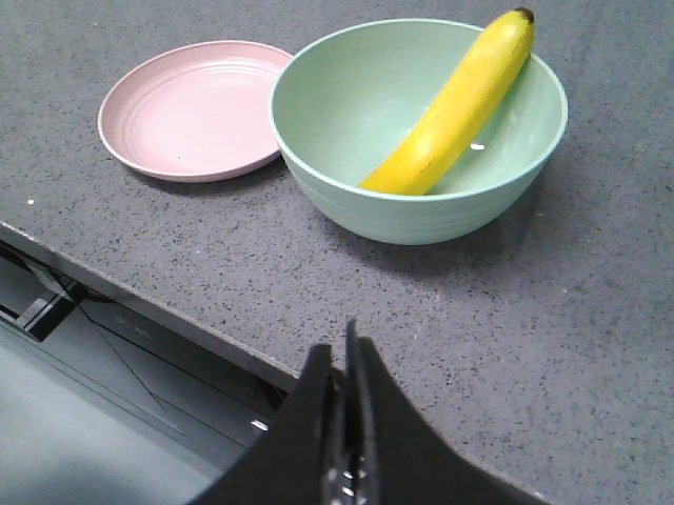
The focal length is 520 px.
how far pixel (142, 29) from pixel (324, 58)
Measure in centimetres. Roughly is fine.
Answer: 32 centimetres.
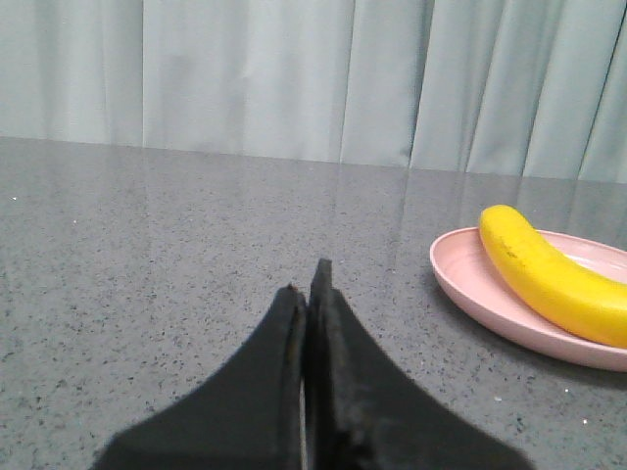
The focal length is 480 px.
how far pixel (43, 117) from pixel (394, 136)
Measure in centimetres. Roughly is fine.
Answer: 54 centimetres.
